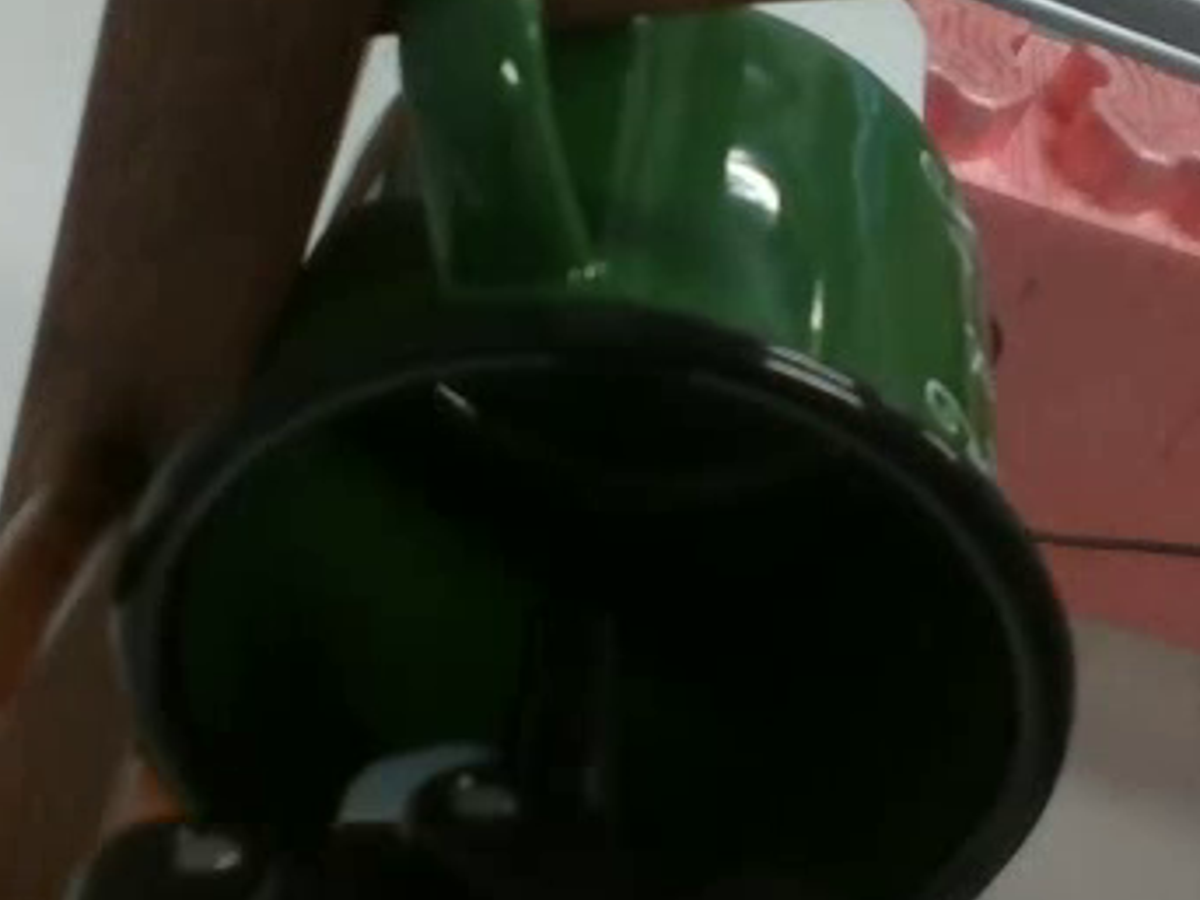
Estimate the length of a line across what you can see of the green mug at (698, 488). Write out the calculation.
Physical span: about 8.2 cm
Edge pixels: (295, 300), (1068, 662)
Span in pixels = sqrt((1068 - 295)^2 + (662 - 300)^2) = 854 px
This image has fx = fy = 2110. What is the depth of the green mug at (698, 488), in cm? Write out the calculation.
Distance from the camera = focal length * physical span / span in pixels = 2110 * 8.2 / 854 = 20.3 cm
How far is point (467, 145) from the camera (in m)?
0.179
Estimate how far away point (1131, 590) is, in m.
1.421
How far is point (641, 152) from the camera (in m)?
0.200
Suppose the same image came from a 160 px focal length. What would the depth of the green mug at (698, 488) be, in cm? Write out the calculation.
Distance from the camera = focal length * physical span / span in pixels = 160 * 8.2 / 854 = 1.5 cm
